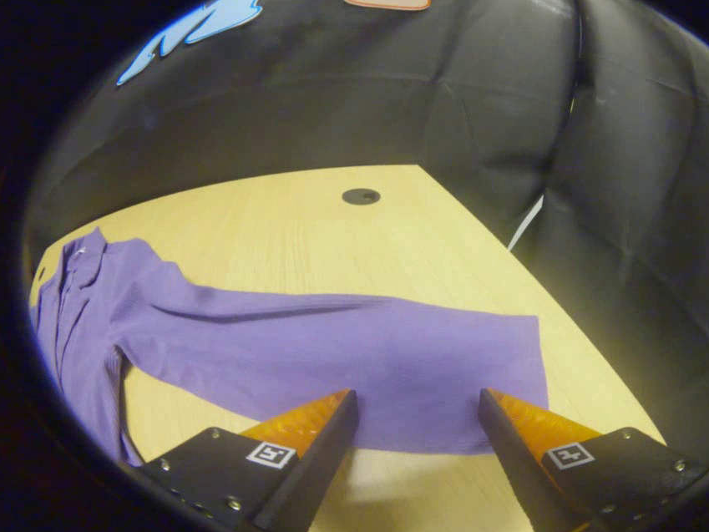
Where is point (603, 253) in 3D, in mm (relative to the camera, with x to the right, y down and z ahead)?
(423, -30, 316)

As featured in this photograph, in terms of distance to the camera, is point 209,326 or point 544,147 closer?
point 209,326

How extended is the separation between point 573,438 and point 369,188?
1.246 feet

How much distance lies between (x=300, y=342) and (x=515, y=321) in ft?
0.509

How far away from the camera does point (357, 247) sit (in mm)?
262

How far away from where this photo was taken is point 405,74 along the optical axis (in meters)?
0.369

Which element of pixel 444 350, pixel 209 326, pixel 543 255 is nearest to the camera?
pixel 444 350

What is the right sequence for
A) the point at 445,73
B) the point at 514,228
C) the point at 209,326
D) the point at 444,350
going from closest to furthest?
1. the point at 444,350
2. the point at 209,326
3. the point at 445,73
4. the point at 514,228

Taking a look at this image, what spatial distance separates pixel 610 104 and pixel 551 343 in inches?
18.63

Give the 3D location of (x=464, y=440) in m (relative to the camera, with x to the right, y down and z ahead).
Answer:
(0.053, 0.110, 0.109)

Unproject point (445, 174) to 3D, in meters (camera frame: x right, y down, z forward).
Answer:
(0.180, -0.222, 0.508)

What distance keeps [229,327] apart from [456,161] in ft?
1.692

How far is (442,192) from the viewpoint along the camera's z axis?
36.6 centimetres

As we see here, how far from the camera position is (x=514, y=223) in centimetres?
54.6

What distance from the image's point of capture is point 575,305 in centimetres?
38.7

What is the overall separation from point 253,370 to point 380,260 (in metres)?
0.152

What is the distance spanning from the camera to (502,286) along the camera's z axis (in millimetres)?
210

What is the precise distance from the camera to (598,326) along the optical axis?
0.338m

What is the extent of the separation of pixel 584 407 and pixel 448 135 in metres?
0.534

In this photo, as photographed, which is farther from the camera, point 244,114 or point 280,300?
point 244,114

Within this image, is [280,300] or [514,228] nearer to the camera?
[280,300]

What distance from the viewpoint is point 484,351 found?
15.2 cm

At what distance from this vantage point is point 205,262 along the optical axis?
24.9 centimetres
